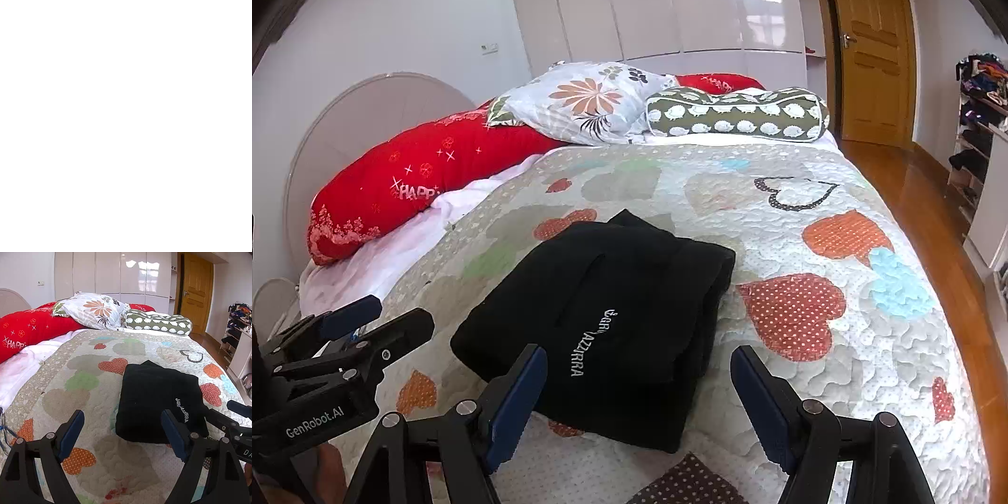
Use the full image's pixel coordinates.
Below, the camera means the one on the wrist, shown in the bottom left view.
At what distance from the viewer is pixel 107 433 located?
202mm

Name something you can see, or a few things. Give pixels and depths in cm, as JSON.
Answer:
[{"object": "bed", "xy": [90, 475], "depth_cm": 13.6}, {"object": "glossy wardrobe doors", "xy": [128, 277], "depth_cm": 148.7}]

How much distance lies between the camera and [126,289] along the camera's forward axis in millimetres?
1634

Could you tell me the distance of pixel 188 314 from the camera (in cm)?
223.5

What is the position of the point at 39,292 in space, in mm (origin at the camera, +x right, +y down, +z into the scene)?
(-1394, -1395, 1161)

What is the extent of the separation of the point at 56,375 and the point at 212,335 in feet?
10.530

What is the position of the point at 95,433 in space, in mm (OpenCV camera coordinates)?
(-56, 103, 198)

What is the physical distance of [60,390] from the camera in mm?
278

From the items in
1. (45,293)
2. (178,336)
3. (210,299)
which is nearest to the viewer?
(178,336)

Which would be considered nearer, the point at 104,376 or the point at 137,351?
the point at 104,376

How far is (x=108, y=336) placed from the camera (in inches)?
21.38

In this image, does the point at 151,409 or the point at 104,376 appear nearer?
the point at 151,409

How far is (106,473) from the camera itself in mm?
142

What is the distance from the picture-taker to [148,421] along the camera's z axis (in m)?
0.174

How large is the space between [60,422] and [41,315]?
616mm

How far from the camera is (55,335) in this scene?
0.572 meters

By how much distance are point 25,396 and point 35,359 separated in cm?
23.0

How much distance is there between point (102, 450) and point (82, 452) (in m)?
0.035
